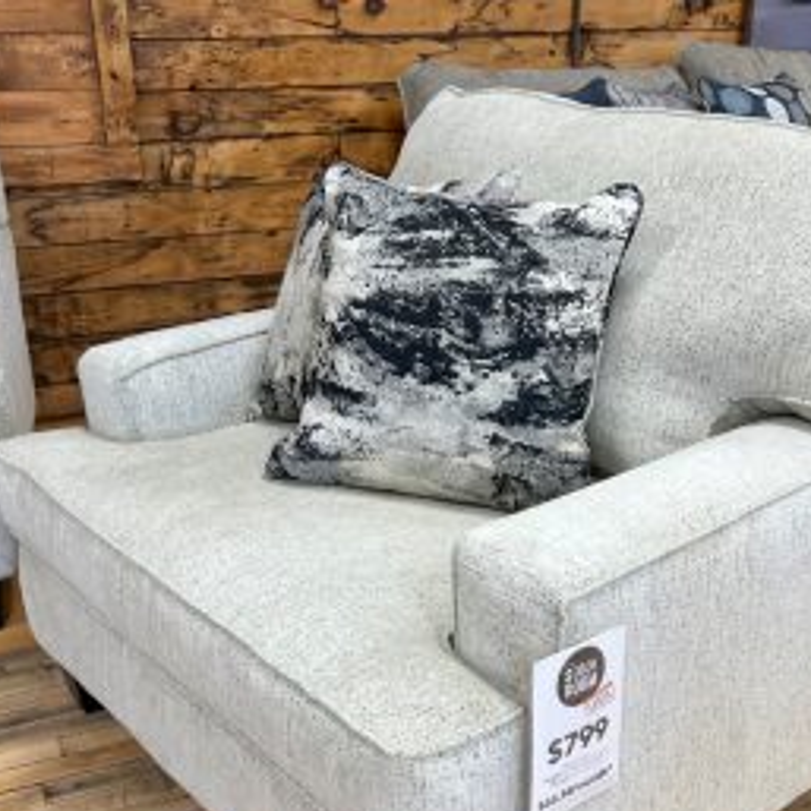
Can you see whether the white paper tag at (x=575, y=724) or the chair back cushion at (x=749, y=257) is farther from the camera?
The chair back cushion.

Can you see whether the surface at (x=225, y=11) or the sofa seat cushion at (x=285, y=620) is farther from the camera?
The surface at (x=225, y=11).

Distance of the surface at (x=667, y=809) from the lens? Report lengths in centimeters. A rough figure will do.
197 centimeters.

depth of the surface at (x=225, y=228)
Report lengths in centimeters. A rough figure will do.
386 centimeters.

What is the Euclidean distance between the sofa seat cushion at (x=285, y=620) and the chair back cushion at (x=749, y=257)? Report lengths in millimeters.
729 millimeters.

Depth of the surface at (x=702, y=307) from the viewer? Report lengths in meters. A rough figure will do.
2.12 meters.

